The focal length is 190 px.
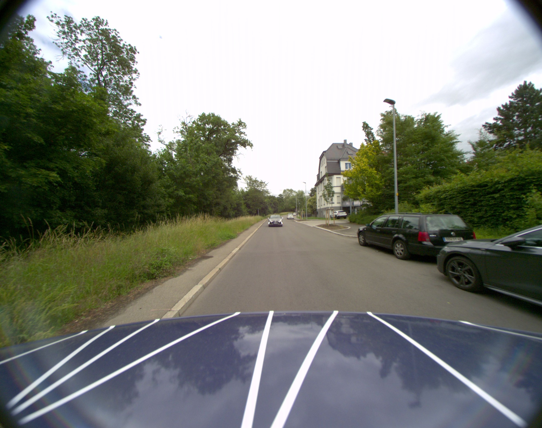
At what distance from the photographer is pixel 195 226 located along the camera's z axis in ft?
35.3

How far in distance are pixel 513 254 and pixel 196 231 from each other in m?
10.5

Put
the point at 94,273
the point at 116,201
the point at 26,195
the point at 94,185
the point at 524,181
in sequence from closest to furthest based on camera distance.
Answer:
the point at 94,273 < the point at 524,181 < the point at 26,195 < the point at 94,185 < the point at 116,201

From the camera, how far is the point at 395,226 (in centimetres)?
674

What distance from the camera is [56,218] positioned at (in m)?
8.44

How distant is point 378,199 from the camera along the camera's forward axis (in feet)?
60.4

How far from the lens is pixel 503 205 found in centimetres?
675

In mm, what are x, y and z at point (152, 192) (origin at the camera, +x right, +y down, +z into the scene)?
(-8920, -1766, 14255)

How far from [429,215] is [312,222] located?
1939cm

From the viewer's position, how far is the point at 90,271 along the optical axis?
4041 mm

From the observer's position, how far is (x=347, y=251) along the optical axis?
7.88 metres

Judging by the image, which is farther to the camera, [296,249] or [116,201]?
[116,201]

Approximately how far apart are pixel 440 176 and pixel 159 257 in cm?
2055

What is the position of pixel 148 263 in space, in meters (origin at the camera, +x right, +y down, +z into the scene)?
(-3.09, 1.18, 4.75)

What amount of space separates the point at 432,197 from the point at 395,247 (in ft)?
22.8

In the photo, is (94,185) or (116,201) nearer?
(94,185)

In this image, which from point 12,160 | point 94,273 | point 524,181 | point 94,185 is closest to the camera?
point 94,273

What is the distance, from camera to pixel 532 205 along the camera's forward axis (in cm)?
550

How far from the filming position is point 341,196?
127 feet

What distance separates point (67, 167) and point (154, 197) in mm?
8466

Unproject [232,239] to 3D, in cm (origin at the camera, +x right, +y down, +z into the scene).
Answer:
(-239, 141, 1164)

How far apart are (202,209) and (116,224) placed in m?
15.1

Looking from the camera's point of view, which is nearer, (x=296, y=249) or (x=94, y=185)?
(x=296, y=249)
